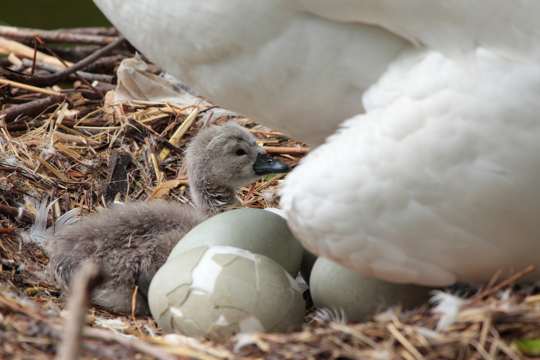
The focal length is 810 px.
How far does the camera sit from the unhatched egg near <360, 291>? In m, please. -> About 0.533 m.
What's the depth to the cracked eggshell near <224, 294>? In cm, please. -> About 51.0 cm.
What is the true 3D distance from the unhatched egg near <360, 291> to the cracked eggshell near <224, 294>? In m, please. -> About 0.091 m.
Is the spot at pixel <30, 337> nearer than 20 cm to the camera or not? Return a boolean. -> False
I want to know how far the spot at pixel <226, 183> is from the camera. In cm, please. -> About 68.7 cm.
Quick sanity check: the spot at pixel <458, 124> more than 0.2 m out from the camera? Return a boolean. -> True
